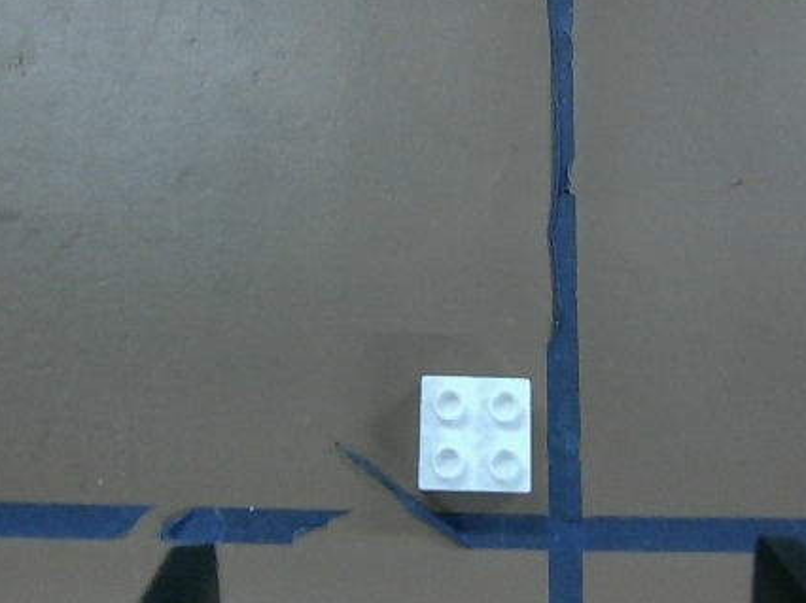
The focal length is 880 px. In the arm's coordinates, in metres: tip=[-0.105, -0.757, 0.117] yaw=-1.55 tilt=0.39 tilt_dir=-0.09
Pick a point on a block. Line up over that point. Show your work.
Block: at (473, 416)
Spot straight below the gripper: (443, 536)
Gap right in the picture ≈ 0.009 m
Gap up in the picture ≈ 0.034 m
Picture right, in the arm's axes = (cos(yaw), sin(yaw)) = (cos(-1.55), sin(-1.55)) = (0.021, -1.000)
Picture up, in the arm's axes = (-sin(yaw), cos(yaw)) = (1.000, 0.021)
Move = gap right × picture right + gap up × picture up = 0.009 × (0.021, -1.000) + 0.034 × (1.000, 0.021) = (0.034, -0.008) m
Target = tip + move = (-0.105, -0.757) + (0.034, -0.008) = (-0.071, -0.765) m
Length of the move = √(0.034² + (-0.008)²) = 0.035 m
Lined up before the move (within 0.02 m)? 0.035 ≥ 0.02, so no
